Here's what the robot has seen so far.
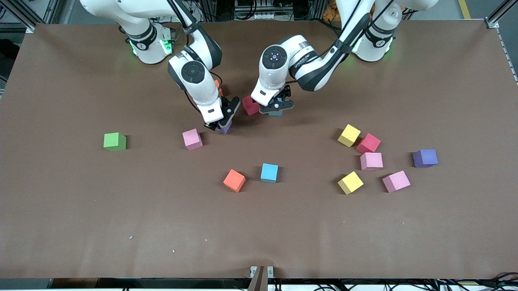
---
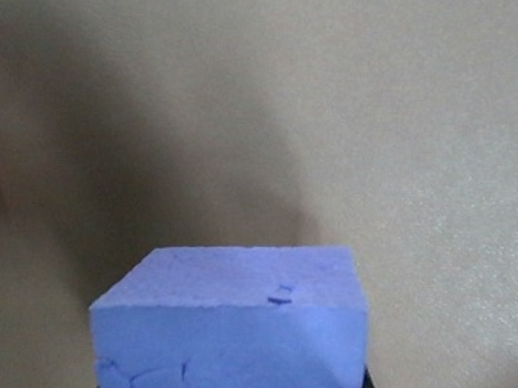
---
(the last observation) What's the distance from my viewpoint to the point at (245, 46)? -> 20.3 cm
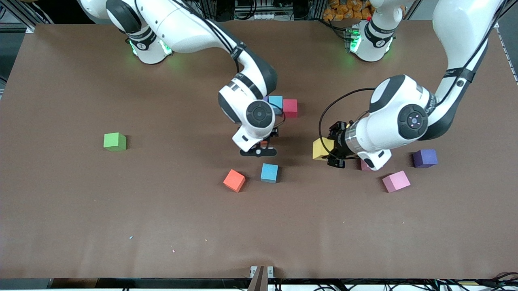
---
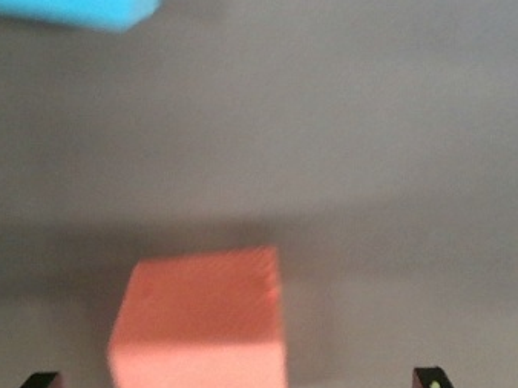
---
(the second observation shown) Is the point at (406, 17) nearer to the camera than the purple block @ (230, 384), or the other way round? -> The purple block @ (230, 384)
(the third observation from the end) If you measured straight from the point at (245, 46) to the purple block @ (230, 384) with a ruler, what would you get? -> 12.0 cm
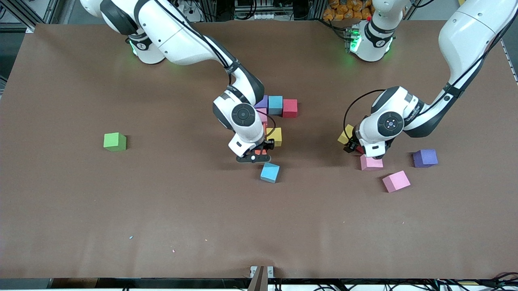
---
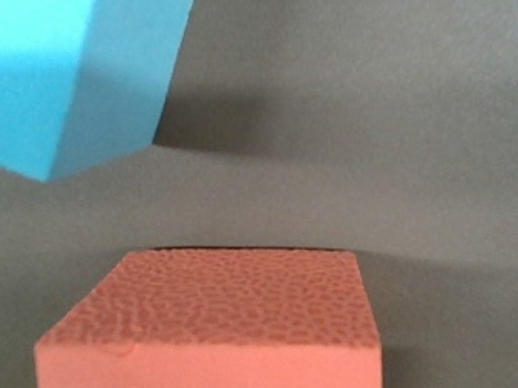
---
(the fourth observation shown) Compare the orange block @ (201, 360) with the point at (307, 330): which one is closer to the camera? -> The orange block @ (201, 360)
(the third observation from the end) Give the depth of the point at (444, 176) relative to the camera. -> 24.6 cm
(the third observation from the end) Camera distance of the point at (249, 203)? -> 24.9 cm
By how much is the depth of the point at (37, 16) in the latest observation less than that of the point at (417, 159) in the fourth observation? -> 14.7 cm
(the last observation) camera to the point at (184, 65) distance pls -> 15.5 cm
